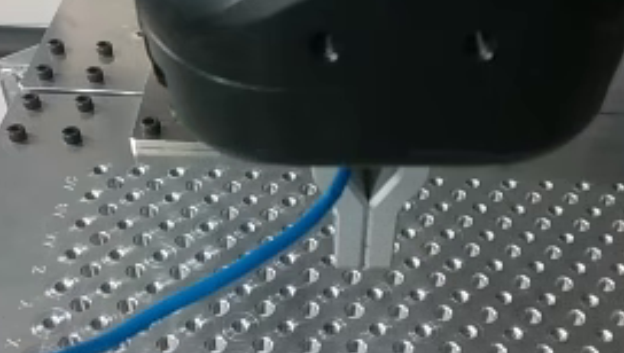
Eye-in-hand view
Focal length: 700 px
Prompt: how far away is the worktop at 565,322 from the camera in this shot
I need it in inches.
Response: 12.2

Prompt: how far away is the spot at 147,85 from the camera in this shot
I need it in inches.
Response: 16.6

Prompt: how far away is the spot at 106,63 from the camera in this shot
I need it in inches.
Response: 17.5

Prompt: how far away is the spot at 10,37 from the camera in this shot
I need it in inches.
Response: 20.3

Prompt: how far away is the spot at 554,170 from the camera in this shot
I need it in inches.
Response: 15.3

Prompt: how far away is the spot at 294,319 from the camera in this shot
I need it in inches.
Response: 11.9

